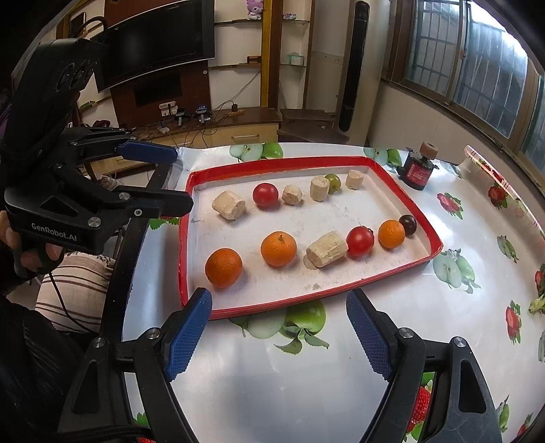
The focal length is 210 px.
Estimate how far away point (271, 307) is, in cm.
16.5
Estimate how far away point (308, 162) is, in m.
0.312
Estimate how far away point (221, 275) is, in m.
0.175
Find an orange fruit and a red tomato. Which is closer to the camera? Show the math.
Orange fruit: at (224, 265), depth ≈ 17.6 cm
Red tomato: at (265, 193), depth ≈ 25.2 cm
Comparison: 17.6 < 25.2
Closer to the camera: orange fruit
